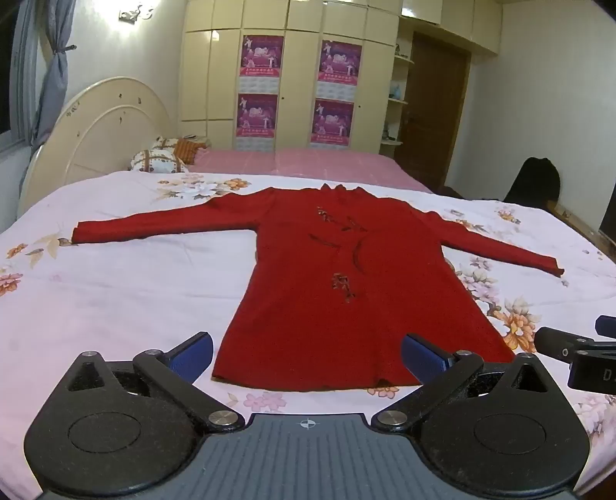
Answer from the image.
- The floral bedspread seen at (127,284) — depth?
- 35.6 centimeters
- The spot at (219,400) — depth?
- 25.1 centimeters
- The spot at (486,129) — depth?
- 264.4 centimeters
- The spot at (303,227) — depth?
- 55.7 centimeters
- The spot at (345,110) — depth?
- 256.4 centimeters
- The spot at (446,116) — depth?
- 299.7 centimeters
